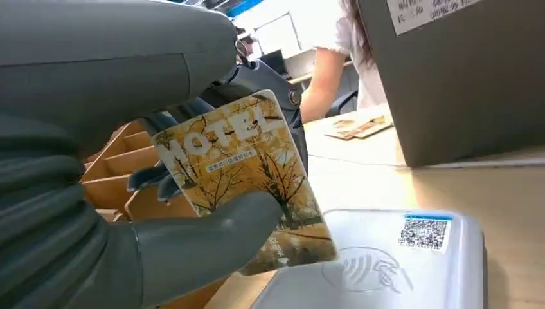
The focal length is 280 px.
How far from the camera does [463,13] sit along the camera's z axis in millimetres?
176

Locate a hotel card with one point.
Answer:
[247, 183]

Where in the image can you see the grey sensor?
(398, 264)
